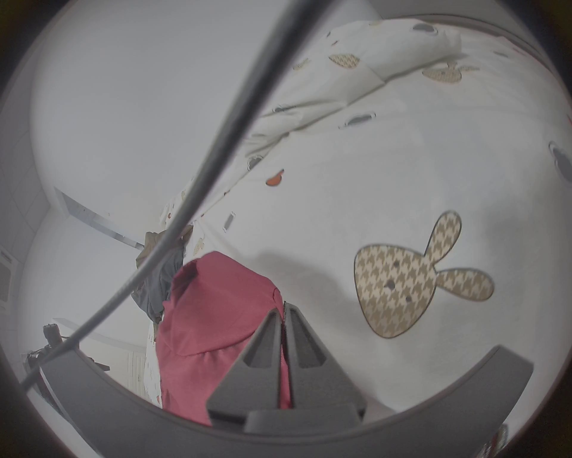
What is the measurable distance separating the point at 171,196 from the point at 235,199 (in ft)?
3.736

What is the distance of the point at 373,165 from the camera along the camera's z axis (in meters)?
0.119

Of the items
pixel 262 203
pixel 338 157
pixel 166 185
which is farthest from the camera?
pixel 166 185

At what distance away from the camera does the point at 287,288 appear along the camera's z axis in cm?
13.4

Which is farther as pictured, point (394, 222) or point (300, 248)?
point (300, 248)

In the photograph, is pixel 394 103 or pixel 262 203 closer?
pixel 394 103

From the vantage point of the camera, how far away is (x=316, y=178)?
0.166 meters

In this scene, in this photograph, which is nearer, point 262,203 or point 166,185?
point 262,203

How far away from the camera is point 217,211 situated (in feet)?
1.312

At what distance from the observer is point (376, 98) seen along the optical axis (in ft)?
0.482

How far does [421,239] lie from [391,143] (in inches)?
3.69

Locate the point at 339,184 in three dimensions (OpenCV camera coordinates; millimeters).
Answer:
(51, -43, 139)

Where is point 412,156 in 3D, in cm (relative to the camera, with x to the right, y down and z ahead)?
(10.2, -5.9, 9.5)

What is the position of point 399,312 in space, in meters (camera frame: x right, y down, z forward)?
(0.065, 0.047, 0.069)

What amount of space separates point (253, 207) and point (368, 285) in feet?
0.656

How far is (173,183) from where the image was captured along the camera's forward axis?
98.8 centimetres

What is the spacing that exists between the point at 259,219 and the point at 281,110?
0.202 metres

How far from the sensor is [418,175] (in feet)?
0.288

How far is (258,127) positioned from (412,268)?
332mm

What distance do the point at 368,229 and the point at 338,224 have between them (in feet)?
0.085

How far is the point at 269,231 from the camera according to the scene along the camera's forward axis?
186mm

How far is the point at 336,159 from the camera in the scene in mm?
155

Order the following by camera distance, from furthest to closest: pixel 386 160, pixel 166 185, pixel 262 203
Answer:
pixel 166 185 > pixel 262 203 > pixel 386 160
